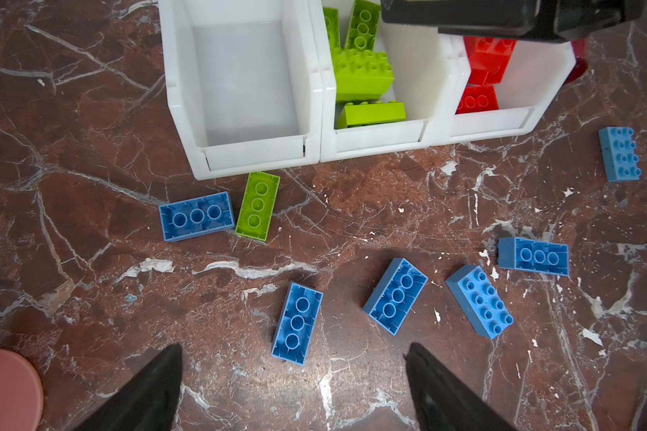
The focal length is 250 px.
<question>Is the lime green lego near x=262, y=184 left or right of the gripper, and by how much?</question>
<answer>left 2.9 cm</answer>
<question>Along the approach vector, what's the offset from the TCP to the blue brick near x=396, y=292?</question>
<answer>12.9 cm</answer>
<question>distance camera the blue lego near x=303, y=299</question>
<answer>23.9 cm</answer>
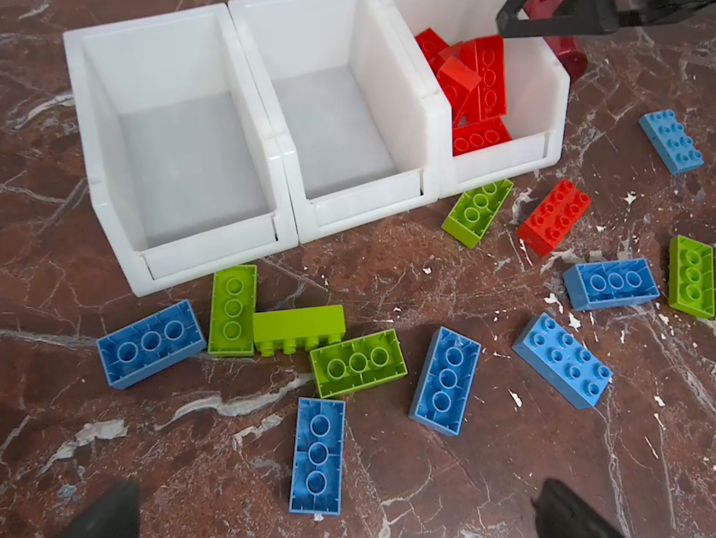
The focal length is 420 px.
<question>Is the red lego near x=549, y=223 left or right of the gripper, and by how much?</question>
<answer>right 18.5 cm</answer>
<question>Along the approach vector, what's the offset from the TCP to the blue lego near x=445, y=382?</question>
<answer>17.5 cm</answer>
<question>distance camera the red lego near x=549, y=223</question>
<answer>35.7 cm</answer>
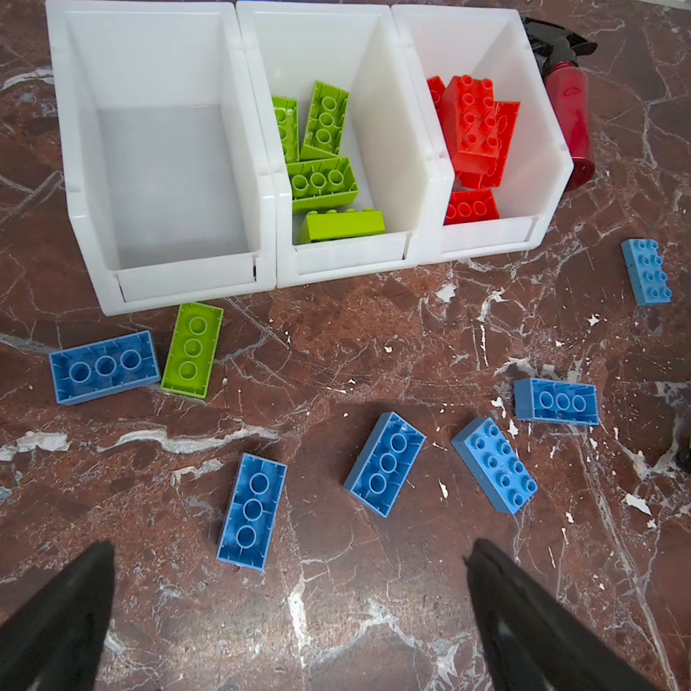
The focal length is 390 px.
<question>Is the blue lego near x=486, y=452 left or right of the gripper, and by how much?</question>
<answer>right 15.7 cm</answer>
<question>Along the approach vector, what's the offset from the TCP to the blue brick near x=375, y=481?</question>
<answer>15.1 cm</answer>
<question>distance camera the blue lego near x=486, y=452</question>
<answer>30.3 cm</answer>
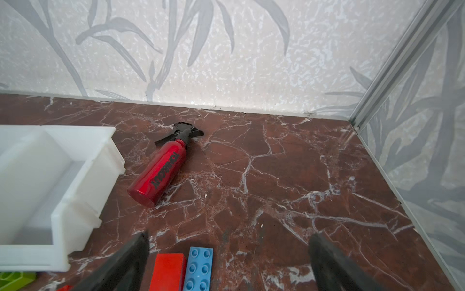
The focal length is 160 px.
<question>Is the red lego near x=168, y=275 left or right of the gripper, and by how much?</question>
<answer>left 6.5 cm</answer>
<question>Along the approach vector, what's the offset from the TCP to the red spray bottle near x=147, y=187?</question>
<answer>13.0 cm</answer>
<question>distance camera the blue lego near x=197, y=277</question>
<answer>20.5 cm</answer>
